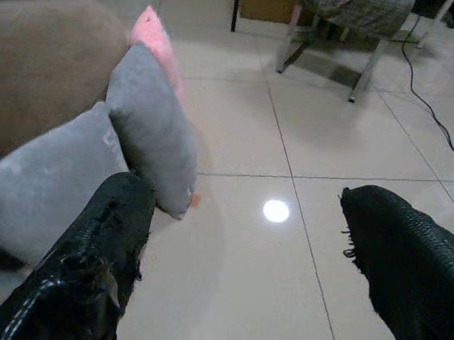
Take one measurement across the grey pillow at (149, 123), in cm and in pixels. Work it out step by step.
Physical size ≈ 42.0 cm
Edge pixels: (122, 60), (186, 210)
Size in the image = √((186 − 122)² + (210 − 60)²) = 163 px
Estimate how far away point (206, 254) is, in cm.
76.9
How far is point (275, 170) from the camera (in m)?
0.98
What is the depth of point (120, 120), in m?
0.53
